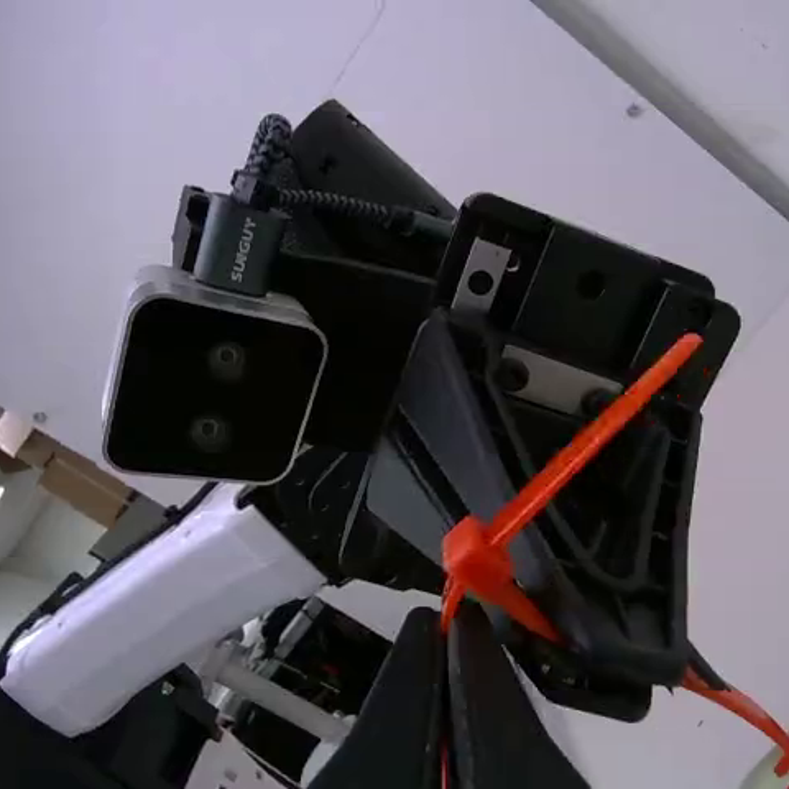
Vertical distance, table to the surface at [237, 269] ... 46.5 cm
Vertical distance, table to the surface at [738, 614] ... 0.0 cm
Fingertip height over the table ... 40.1 cm
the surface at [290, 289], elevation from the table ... 45.5 cm
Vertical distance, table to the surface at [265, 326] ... 45.2 cm
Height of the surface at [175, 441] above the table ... 45.5 cm
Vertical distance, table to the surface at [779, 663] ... 0.0 cm
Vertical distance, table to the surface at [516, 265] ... 41.4 cm
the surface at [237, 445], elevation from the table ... 44.4 cm
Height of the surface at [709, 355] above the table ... 36.8 cm
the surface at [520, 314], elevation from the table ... 40.7 cm
